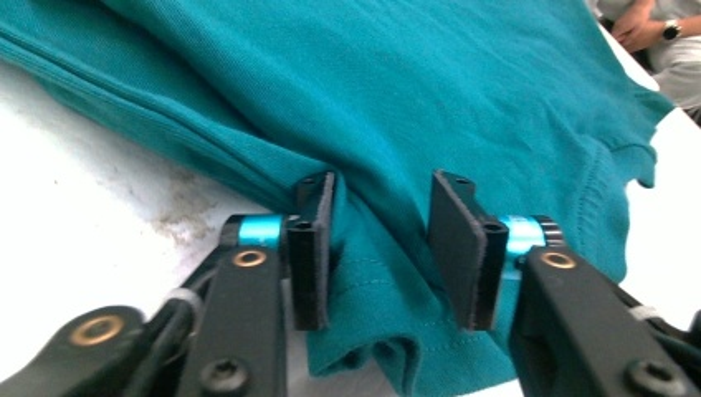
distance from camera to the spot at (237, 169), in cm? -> Roughly 9.3 cm from the viewpoint.
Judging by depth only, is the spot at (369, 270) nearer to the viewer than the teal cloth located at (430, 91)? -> yes
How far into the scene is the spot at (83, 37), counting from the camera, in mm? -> 95 mm from the camera.
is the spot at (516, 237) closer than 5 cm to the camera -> no
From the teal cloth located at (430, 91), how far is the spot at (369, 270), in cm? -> Best guess: 10.3 cm.
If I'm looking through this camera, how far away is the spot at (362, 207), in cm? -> 10.9 cm from the camera.
